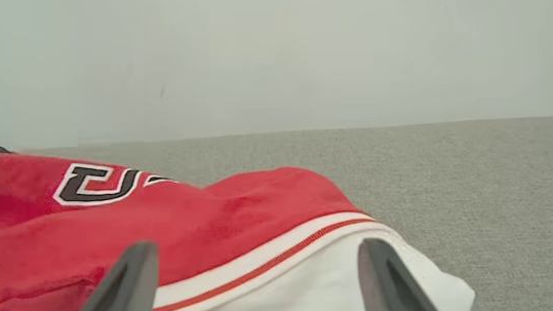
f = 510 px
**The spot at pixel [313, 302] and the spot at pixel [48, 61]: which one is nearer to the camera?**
the spot at pixel [313, 302]

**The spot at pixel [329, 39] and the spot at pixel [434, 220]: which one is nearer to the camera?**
the spot at pixel [434, 220]

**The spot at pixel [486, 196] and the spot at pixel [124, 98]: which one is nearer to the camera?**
the spot at pixel [486, 196]

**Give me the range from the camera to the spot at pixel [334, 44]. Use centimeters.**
63.5 centimeters

